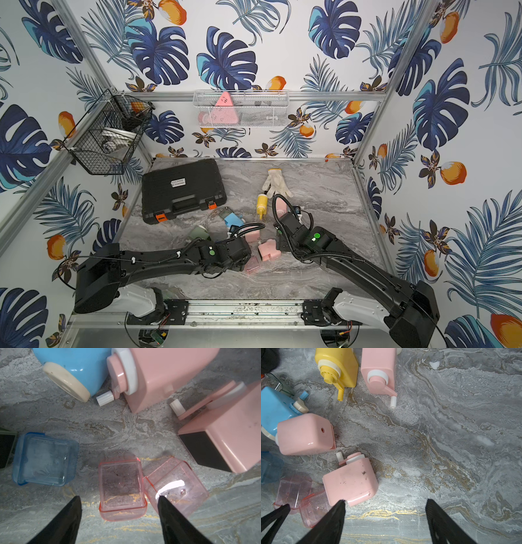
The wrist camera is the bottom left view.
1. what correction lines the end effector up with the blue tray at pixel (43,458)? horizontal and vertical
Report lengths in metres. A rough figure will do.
0.08 m left, 0.02 m up
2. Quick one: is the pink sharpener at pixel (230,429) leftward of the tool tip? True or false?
False
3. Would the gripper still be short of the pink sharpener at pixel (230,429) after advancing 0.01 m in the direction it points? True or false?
True
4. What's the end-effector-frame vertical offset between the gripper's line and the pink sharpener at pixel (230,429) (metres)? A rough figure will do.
0.05 m up
